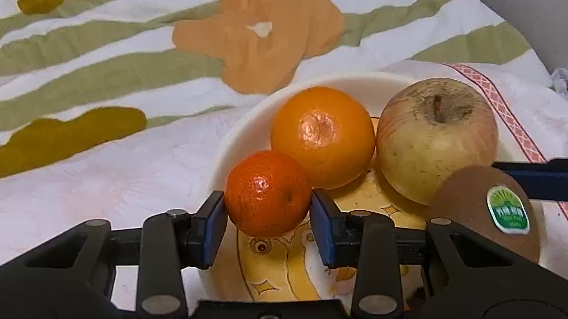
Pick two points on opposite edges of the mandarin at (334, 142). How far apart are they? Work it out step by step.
Physical span: about 5.9 cm
Edges: (288, 99), (364, 171)
Span in pixels = sqrt((364 - 288)^2 + (171 - 99)^2) = 105 px
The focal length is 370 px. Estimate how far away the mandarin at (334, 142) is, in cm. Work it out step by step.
Depth = focal length * physical span / span in pixels = 370 * 5.9 / 105 = 20.8 cm
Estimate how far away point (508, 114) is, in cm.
25.8
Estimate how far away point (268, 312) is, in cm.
6.2
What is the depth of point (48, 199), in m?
0.214
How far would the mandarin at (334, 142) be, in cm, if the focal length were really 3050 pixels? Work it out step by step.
Depth = focal length * physical span / span in pixels = 3050 * 5.9 / 105 = 171.4 cm
